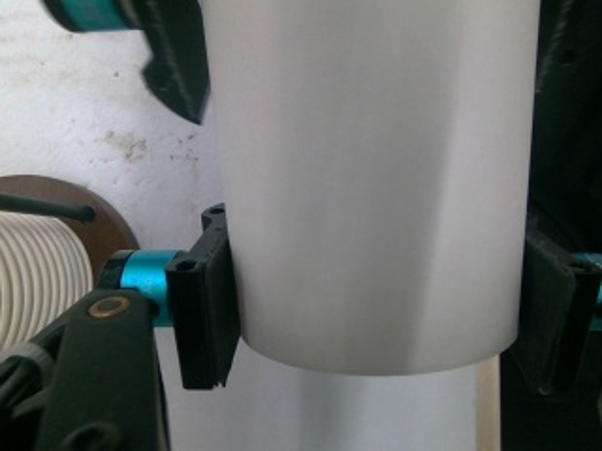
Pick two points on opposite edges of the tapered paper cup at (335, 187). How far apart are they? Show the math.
Physical size ≈ 5.8 cm
Edge pixels: (224, 187), (527, 187)
Apparent size = 527 − 224 = 303 px
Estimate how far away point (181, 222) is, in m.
0.202
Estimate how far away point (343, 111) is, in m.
0.065
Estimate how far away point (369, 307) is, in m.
0.069
